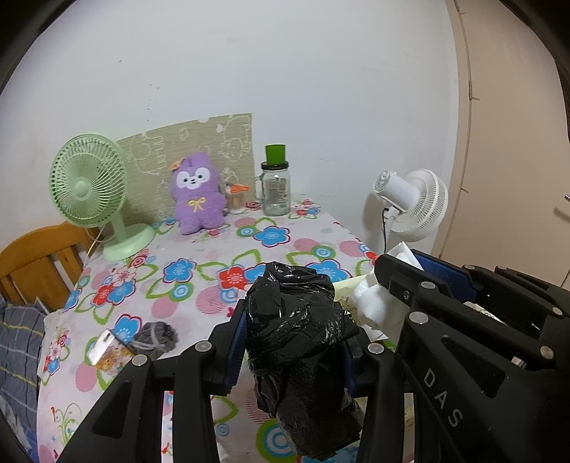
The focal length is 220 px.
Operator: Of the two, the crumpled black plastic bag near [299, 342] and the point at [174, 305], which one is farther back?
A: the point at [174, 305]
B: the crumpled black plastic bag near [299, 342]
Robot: A: the point at [174, 305]
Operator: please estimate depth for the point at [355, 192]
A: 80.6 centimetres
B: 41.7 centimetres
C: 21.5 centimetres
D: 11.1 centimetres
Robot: A: 80.6 centimetres
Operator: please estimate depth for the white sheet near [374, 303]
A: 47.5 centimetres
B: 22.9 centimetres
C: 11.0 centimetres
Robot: C: 11.0 centimetres
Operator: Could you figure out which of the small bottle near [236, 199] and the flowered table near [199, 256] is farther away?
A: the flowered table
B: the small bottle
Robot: B: the small bottle
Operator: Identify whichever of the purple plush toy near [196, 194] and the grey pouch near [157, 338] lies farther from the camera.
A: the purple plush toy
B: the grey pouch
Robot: A: the purple plush toy
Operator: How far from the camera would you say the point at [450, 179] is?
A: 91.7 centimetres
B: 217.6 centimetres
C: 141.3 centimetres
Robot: A: 91.7 centimetres
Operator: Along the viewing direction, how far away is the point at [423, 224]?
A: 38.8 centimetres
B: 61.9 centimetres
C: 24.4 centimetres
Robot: B: 61.9 centimetres
